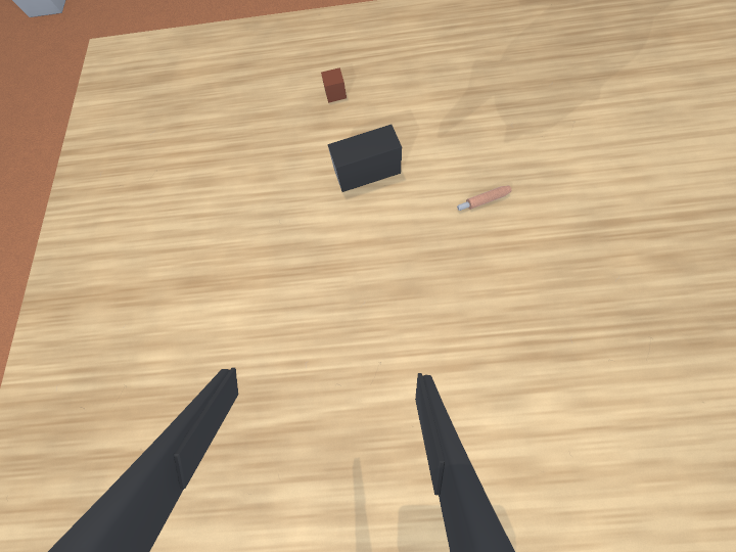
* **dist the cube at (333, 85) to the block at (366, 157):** 116 mm
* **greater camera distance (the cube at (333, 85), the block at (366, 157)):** The cube
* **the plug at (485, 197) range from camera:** 305 mm
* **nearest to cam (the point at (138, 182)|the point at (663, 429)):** The point at (663, 429)
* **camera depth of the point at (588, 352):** 266 mm
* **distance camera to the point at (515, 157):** 327 mm
